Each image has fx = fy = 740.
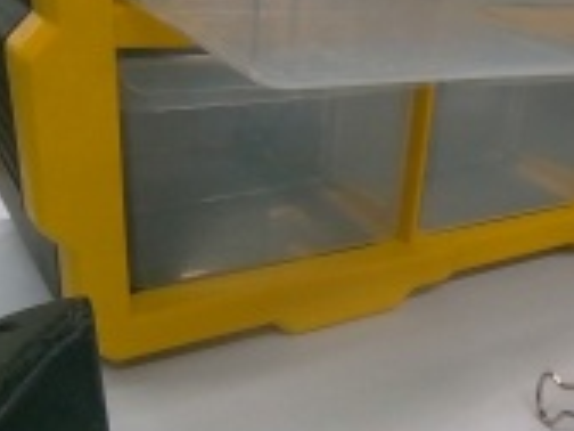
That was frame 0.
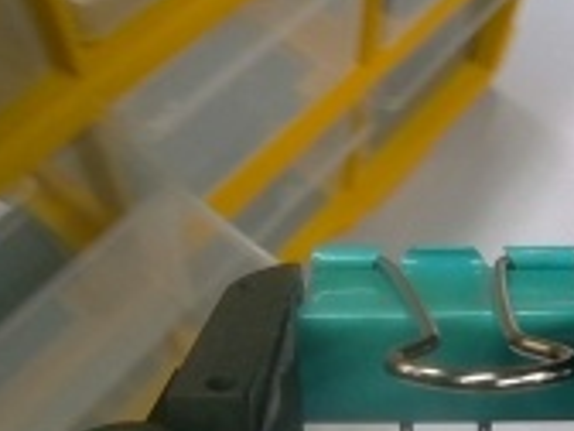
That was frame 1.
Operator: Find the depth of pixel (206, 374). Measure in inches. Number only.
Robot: 3.0
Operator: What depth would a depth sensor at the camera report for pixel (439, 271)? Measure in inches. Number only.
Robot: 4.2
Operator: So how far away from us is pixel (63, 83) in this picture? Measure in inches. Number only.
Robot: 7.1
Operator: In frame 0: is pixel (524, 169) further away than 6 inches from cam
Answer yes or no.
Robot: yes
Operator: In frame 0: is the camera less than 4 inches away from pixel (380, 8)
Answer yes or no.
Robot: no
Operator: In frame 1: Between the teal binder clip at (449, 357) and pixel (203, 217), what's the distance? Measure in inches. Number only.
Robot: 4.0
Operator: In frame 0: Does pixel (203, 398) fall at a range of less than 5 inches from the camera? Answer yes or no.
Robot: no
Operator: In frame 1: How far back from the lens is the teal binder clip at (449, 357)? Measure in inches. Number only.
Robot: 3.6
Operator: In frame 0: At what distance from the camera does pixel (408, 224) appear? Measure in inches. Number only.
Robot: 12.1
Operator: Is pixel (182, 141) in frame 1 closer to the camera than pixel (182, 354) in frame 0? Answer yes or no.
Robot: yes
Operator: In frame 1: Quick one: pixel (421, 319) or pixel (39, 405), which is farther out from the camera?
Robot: pixel (39, 405)
